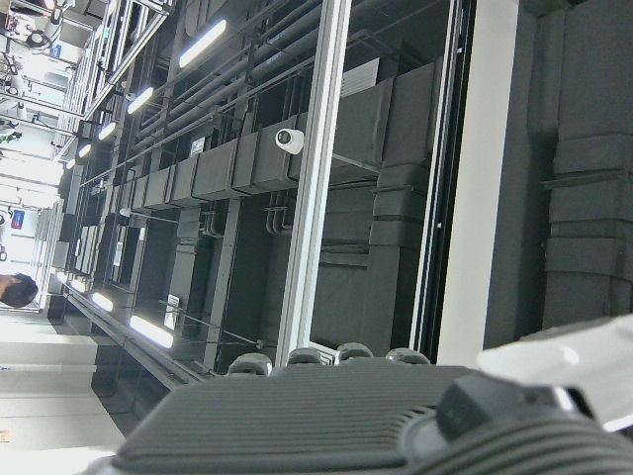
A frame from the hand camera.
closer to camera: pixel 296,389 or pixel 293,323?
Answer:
pixel 296,389
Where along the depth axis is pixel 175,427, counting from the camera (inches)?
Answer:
about 3.7 in
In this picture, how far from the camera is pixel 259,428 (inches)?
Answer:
about 3.6 in
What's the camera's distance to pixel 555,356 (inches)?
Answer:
about 3.3 in
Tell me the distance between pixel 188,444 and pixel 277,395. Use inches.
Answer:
about 0.9 in
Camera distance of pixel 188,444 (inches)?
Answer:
about 3.5 in
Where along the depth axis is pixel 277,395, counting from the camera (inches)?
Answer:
about 4.1 in
